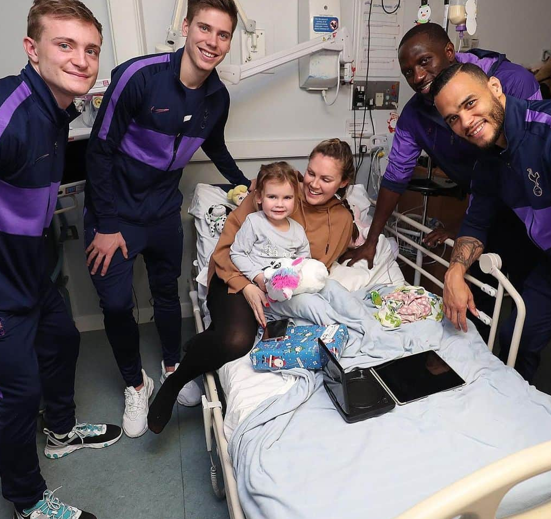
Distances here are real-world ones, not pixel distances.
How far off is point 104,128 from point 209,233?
0.74 meters

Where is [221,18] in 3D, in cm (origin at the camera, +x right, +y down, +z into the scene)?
(-21, -95, 171)

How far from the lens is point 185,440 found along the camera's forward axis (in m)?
2.04

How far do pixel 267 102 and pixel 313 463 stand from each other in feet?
7.34

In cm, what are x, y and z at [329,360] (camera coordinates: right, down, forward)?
(17, 32, 138)

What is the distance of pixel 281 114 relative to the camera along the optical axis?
2.80 m

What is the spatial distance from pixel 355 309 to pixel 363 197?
110 cm

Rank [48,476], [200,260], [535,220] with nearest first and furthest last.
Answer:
[535,220]
[48,476]
[200,260]

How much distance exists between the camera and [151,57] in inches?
72.3

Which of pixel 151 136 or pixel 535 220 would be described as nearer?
pixel 535 220

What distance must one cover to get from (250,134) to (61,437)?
6.53 feet

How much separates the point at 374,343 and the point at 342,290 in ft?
0.89

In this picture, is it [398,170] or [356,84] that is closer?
[398,170]

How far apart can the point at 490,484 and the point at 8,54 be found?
2.82 meters

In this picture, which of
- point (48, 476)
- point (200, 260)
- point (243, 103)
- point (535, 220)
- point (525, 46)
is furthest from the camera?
point (525, 46)

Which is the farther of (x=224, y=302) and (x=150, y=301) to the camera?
(x=150, y=301)

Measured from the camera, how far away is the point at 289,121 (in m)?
2.83

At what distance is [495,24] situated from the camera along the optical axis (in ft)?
10.2

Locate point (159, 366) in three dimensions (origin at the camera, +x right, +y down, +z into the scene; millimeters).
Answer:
(-693, 643, 2576)

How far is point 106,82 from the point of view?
6.99ft

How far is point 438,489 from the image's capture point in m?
1.00

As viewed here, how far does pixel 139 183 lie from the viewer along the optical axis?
1933mm

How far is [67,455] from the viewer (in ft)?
6.47
